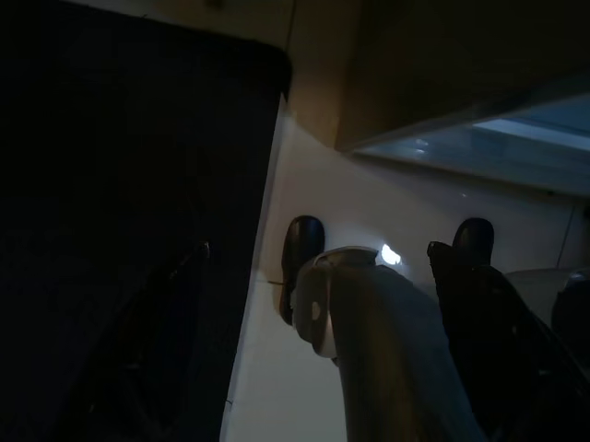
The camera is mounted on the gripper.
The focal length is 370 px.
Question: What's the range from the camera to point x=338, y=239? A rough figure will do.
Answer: ~64 cm.

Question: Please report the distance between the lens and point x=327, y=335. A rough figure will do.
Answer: ~28 cm.

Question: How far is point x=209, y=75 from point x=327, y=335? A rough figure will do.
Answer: ~47 cm.

